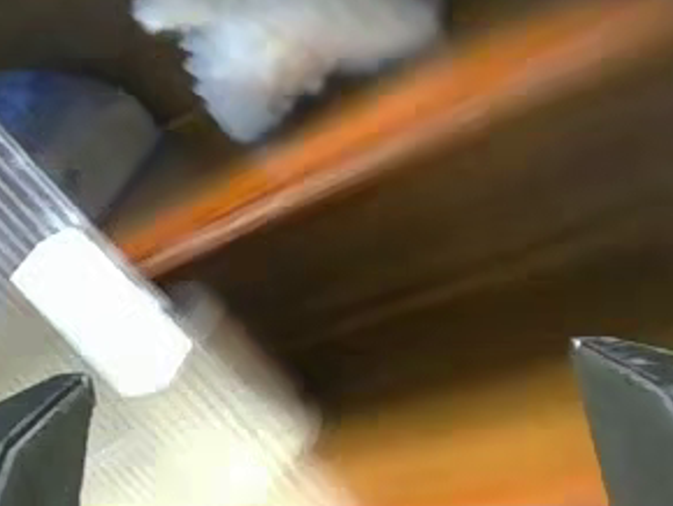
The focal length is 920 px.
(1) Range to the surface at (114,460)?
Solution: 0.408 m
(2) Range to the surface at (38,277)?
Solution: 0.339 m
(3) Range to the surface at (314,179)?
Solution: 0.318 m
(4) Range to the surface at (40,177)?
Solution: 0.329 m
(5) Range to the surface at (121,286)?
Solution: 0.337 m
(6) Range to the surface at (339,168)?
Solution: 0.313 m
